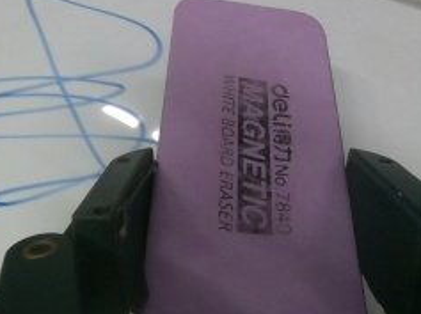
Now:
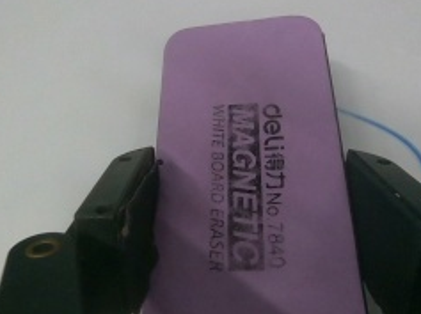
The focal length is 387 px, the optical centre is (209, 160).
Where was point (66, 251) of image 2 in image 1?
on the gripper
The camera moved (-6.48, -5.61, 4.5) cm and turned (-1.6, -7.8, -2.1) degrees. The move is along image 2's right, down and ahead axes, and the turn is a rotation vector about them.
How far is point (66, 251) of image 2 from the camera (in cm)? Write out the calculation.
Same point in image 1: it moves with the camera, so can't triangulate
Depth by eye ≈ 6.5 cm
